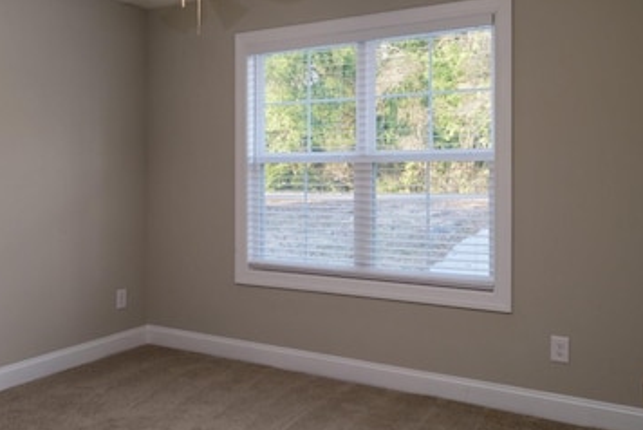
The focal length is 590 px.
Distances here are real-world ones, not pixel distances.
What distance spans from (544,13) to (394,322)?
74.4 inches

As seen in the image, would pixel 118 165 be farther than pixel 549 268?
Yes

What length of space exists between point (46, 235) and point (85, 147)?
66 centimetres

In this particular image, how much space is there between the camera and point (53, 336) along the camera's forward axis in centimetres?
370

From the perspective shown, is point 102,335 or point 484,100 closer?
point 484,100

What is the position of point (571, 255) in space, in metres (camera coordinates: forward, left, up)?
(3.11, -1.27, -0.20)

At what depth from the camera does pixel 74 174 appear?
3813 millimetres

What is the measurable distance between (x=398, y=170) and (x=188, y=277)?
174 cm

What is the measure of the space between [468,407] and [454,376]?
18 centimetres

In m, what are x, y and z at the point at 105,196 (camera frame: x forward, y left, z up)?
(4.06, 1.53, 0.14)

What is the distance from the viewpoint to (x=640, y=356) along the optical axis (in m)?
2.97

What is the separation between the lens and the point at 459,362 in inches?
133

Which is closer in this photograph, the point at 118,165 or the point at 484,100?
the point at 484,100

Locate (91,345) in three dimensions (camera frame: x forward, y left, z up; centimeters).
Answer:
(394, 158, -89)

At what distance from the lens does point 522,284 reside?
3.22 m

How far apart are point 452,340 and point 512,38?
5.53ft

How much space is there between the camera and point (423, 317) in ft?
11.4

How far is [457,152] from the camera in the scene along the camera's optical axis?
3.37 m

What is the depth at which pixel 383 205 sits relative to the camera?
3607 millimetres

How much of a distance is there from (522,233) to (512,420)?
3.15 feet

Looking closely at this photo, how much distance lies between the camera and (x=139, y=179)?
4322mm
